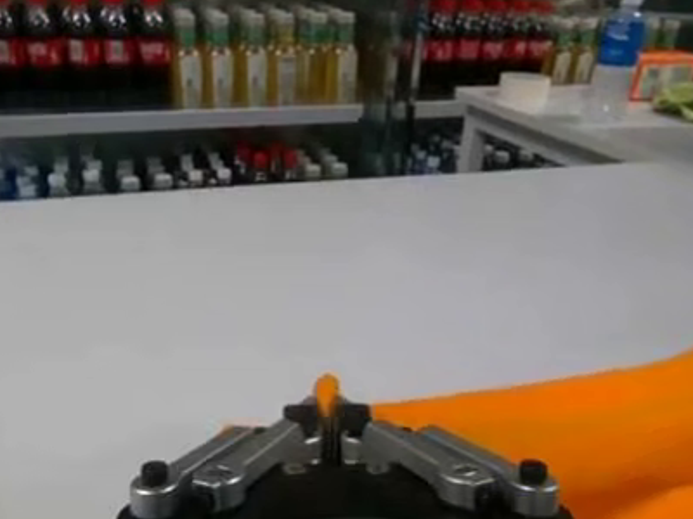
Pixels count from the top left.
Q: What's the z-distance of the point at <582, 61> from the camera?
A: ~155.7 cm
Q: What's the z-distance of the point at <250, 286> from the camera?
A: ~40.5 cm
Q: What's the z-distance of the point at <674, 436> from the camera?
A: ~28.4 cm
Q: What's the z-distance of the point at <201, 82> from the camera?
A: ~119.5 cm
